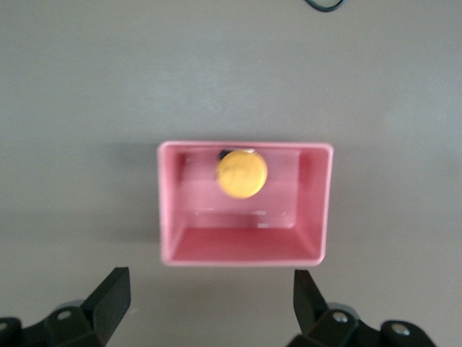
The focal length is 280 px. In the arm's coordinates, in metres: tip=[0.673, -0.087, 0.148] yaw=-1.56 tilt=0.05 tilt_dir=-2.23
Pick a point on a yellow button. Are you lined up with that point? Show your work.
Yellow button: at (242, 173)
Where the gripper would land: (216, 208)
Gap right in the image ≈ 0.023 m
Gap up in the image ≈ 0.051 m
Image right, in the arm's axes = (cos(yaw), sin(yaw)) = (cos(-1.56), sin(-1.56)) = (0.011, -1.000)
Image up, in the arm's axes = (-sin(yaw), cos(yaw)) = (1.000, 0.011)
Move = gap right * image right + gap up * image up = 0.023 * (0.011, -1.000) + 0.051 * (1.000, 0.011) = (0.051, -0.022) m
Goal = tip + move = (0.673, -0.087) + (0.051, -0.022) = (0.724, -0.109) m
Distance to move = sqrt(0.051^2 + (-0.022)^2) = 0.056 m
Lined up (within 0.02 m)? 0.056 >= 0.02, so no
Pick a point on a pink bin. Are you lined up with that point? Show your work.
Pink bin: at (242, 256)
Where the gripper would land: (216, 208)
Gap right in the image ≈ 0.025 m
Gap up in the image ≈ -0.030 m
Image right, in the arm's axes = (cos(yaw), sin(yaw)) = (cos(-1.56), sin(-1.56)) = (0.011, -1.000)
Image up, in the arm's axes = (-sin(yaw), cos(yaw)) = (1.000, 0.011)
Move = gap right * image right + gap up * image up = 0.025 * (0.011, -1.000) + (-0.030) * (1.000, 0.011) = (-0.030, -0.025) m
Goal = tip + move = (0.673, -0.087) + (-0.030, -0.025) = (0.643, -0.112) m
Distance to move = sqrt((-0.030)^2 + (-0.025)^2) = 0.039 m
Lined up (within 0.02 m)? 0.039 >= 0.02, so no
